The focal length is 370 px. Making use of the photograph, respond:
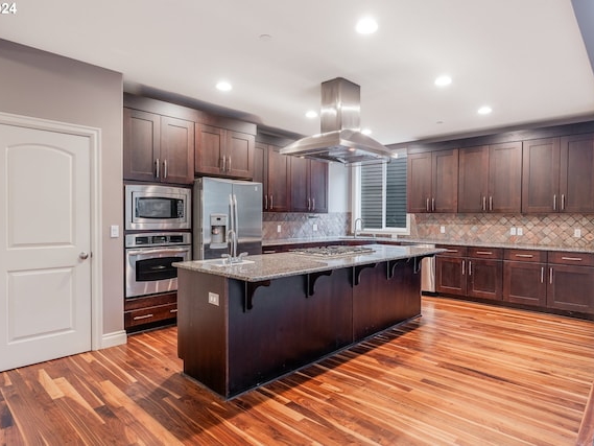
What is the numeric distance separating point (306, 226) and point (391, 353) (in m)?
3.67

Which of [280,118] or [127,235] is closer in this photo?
[127,235]

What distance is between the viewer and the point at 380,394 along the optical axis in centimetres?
267

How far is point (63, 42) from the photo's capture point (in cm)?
301

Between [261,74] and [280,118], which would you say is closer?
[261,74]

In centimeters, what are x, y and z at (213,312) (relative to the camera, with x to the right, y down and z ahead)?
(-59, 64, 267)

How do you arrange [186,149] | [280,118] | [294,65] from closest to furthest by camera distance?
[294,65] < [186,149] < [280,118]

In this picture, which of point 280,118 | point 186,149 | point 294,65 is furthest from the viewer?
point 280,118

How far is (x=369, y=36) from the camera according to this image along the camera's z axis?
2810mm

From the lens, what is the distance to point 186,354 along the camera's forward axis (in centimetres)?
296

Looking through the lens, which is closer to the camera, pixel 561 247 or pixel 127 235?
pixel 127 235

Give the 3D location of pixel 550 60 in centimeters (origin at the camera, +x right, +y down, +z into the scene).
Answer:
(216, -139, 315)

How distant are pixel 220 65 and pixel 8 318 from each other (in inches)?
110

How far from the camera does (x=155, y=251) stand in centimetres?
408

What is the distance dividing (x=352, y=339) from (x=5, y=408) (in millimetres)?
2703

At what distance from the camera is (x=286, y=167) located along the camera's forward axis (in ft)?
19.6

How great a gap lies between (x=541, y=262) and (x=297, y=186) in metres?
3.63

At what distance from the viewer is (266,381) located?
112 inches

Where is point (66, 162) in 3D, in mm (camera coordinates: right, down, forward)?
(-2050, -538, 3362)

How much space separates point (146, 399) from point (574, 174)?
217 inches

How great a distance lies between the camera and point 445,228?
6414 millimetres

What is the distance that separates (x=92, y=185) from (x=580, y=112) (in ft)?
18.8

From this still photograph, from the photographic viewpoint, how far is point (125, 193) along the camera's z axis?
12.6 feet
